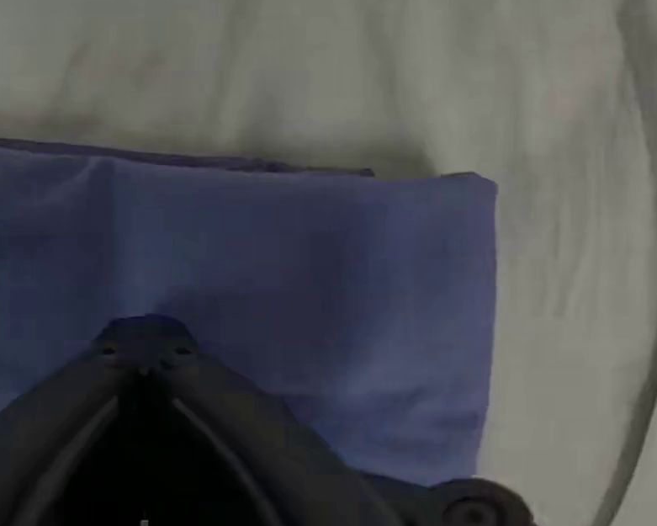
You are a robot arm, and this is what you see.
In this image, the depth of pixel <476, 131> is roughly 14 centimetres.
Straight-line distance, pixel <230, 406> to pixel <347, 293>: 4 centimetres.
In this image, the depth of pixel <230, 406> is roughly 8 centimetres.
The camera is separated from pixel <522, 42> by 15 centimetres.
